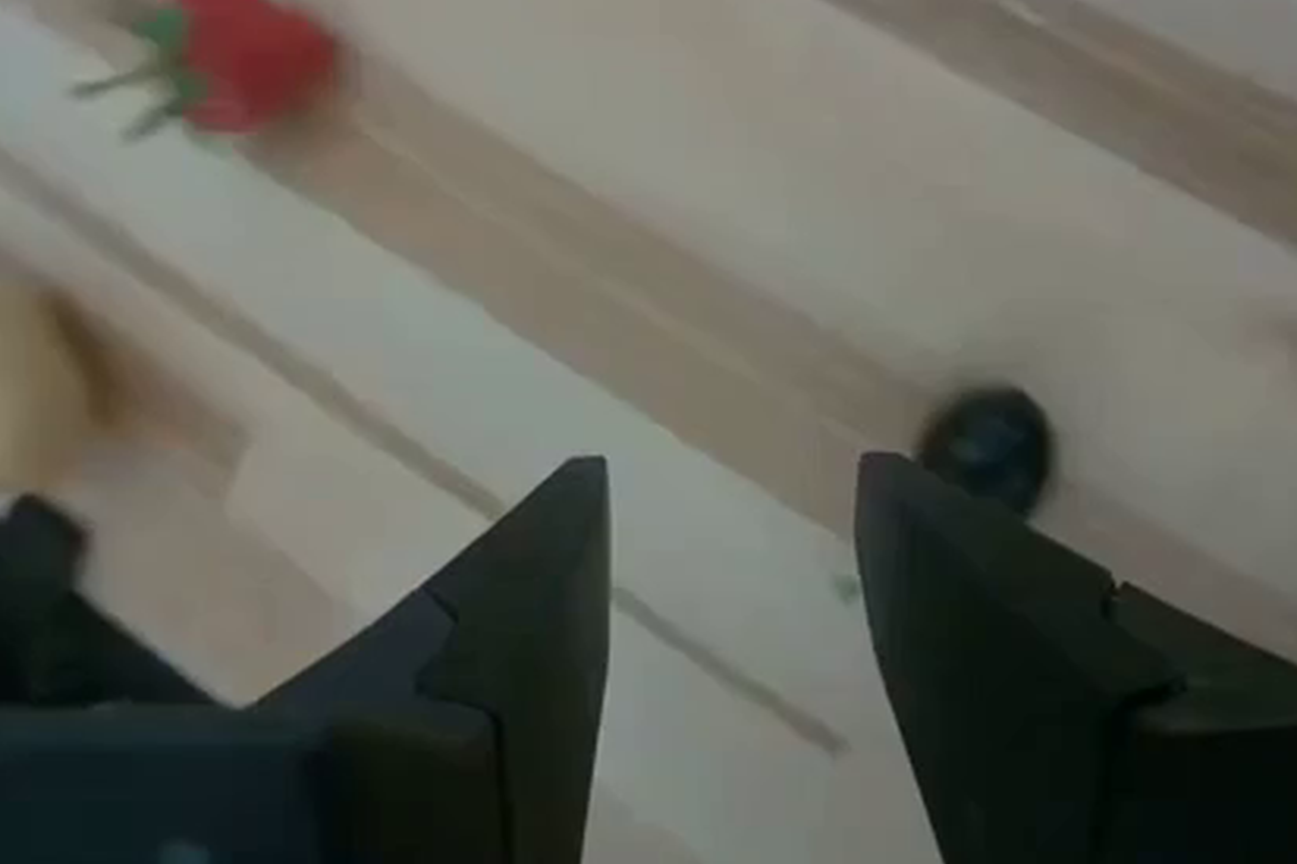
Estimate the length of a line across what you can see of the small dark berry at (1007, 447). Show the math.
True size ≈ 2.1 cm
Edges: (936, 412), (1051, 470)
Size in pixels = √((1051 - 936)² + (470 - 412)²) = 129 px
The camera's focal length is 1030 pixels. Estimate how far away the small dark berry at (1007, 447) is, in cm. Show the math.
Distance from the camera = focal length · true size / size in pixels = 1030 · 2.1 / 129 = 16.8 cm
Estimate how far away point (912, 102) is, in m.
0.186
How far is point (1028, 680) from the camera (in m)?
0.069
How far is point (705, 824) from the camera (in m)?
0.231
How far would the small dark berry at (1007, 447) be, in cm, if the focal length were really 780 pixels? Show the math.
Distance from the camera = focal length · true size / size in pixels = 780 · 2.1 / 129 = 12.7 cm
